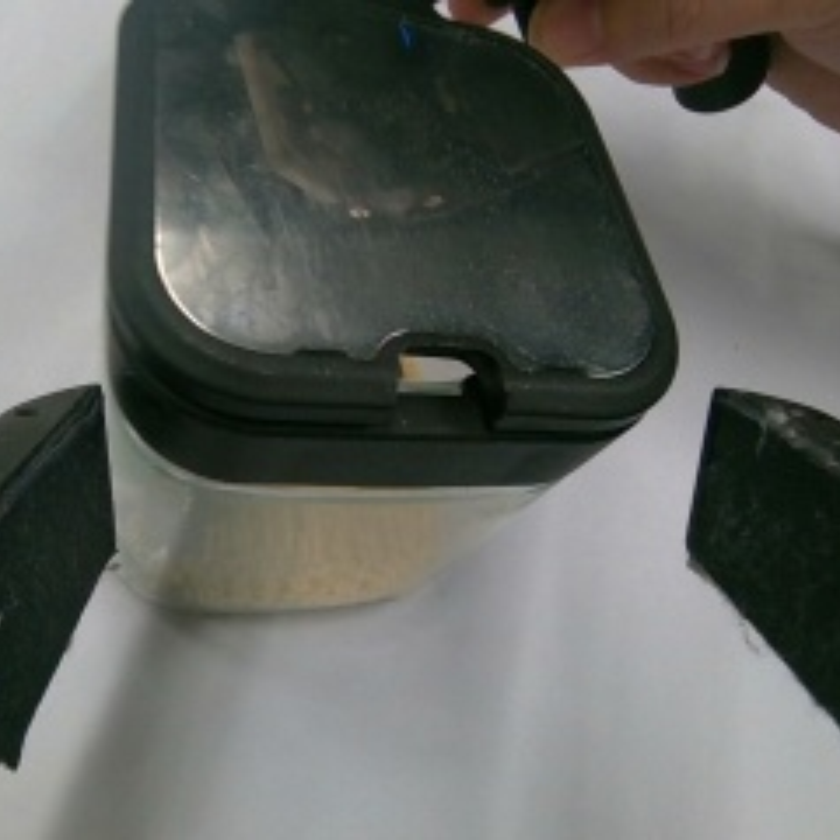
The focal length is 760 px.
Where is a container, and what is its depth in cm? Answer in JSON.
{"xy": [393, 337], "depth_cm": 9.2}
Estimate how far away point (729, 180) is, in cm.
27.4
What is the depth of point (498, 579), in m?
0.173
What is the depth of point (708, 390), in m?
0.220
